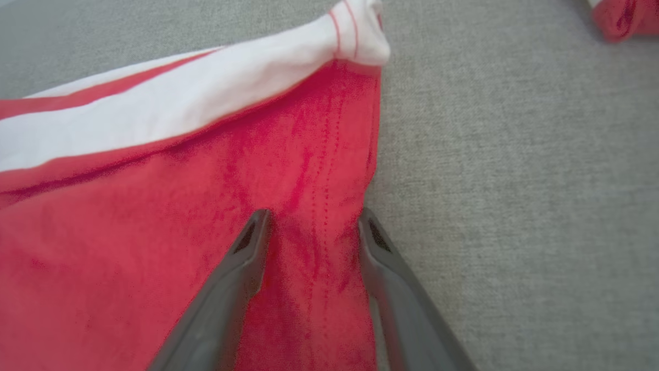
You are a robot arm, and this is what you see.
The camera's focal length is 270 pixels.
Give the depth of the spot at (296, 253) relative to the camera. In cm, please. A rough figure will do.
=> About 10 cm.
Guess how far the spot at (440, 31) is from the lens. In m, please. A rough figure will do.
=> About 0.12 m.
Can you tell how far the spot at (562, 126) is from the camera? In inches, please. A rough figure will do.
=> About 4 in.
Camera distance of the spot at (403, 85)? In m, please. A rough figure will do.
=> About 0.12 m.
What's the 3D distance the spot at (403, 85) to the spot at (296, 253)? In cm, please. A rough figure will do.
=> About 8 cm.
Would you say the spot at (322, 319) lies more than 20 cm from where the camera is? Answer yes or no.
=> No.
